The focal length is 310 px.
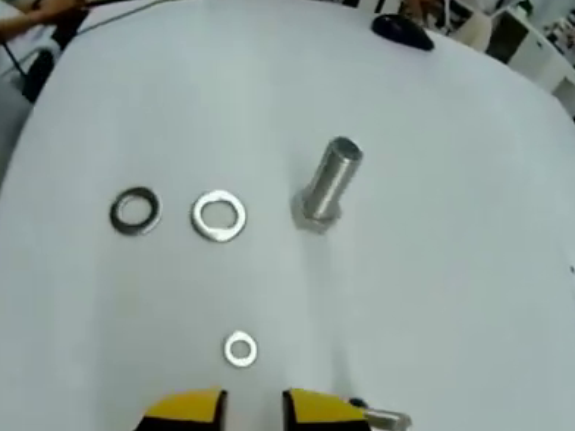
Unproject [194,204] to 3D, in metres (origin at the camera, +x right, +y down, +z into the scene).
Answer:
(-0.059, -0.008, 0.193)

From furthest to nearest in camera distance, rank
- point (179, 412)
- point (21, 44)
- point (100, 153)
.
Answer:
1. point (21, 44)
2. point (100, 153)
3. point (179, 412)

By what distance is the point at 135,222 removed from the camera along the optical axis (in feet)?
0.590

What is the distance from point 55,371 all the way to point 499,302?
32.2cm

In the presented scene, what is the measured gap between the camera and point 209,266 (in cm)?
17.6

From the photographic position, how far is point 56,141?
20.0 centimetres

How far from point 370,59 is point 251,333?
0.339 m

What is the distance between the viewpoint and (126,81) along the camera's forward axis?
0.810 ft

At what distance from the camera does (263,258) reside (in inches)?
7.28

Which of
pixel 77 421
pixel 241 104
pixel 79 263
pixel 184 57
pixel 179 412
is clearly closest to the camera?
pixel 179 412

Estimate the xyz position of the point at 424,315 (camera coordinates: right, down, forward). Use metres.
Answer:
(0.094, 0.064, 0.188)

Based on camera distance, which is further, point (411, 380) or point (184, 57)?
point (184, 57)

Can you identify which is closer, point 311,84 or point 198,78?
point 198,78

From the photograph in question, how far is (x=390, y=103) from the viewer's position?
29.9cm

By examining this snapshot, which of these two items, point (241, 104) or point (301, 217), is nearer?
point (301, 217)

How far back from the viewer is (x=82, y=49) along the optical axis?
0.271 metres

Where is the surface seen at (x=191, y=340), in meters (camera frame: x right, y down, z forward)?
(-0.051, 0.067, 0.152)

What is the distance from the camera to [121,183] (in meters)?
0.192

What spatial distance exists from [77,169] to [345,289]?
20.7 cm

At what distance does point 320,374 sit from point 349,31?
41.7 cm

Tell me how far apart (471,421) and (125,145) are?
32.6cm

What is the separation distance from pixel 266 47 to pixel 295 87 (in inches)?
3.05

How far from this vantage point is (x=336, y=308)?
0.586 ft
